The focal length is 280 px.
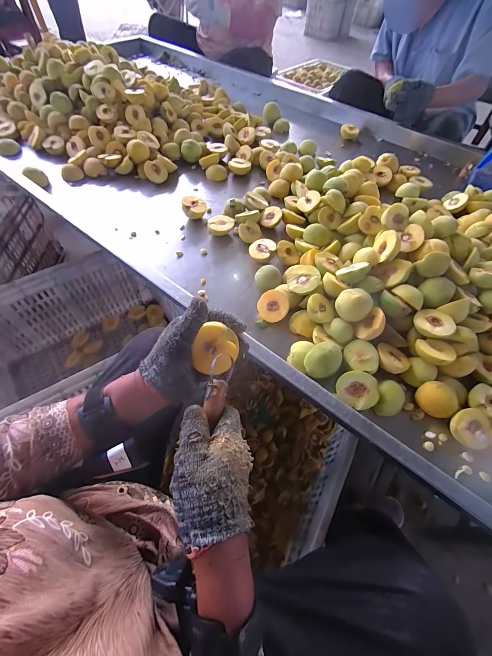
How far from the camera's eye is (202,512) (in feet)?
0.723

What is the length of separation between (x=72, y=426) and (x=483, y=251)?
0.863 m

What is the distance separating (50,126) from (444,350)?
123.1 cm

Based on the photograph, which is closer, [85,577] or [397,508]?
[85,577]

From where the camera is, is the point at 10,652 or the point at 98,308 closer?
the point at 10,652

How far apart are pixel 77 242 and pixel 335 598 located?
5.038 feet

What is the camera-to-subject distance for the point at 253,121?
1020 millimetres

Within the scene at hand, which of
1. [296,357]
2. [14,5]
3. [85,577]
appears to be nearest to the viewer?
[85,577]

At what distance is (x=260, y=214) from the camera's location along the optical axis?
0.748m

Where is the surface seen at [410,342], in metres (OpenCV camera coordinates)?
(0.305, 0.028, 0.526)

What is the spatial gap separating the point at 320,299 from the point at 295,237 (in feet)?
0.754

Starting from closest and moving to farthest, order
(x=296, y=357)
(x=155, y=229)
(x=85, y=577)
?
(x=85, y=577)
(x=296, y=357)
(x=155, y=229)

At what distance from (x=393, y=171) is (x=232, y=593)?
1.061 m

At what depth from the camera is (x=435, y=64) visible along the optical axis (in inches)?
42.43

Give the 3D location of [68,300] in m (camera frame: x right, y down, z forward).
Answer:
(-0.559, -0.084, 0.896)

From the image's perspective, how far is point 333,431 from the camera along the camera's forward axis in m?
0.741

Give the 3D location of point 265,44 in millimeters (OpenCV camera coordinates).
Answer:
(104, -1506, 1551)

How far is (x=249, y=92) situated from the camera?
4.138 ft

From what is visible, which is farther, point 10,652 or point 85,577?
point 85,577

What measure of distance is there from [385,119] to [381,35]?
1.480ft

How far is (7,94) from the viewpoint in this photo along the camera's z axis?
98.3 cm

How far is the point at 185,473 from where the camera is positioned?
0.236 meters

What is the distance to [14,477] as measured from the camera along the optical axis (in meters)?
0.285
